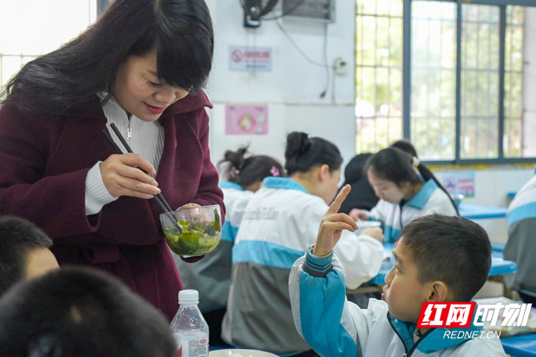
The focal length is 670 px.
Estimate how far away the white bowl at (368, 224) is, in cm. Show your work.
Edge pixels: (357, 226), (381, 223)
True size ≈ 12.6 cm
Size in the image = √((381 − 357)² + (226 − 223)²) = 24 px
Depth = focal length × true size / size in the image = 670 × 12.6 / 24 = 351.8 cm
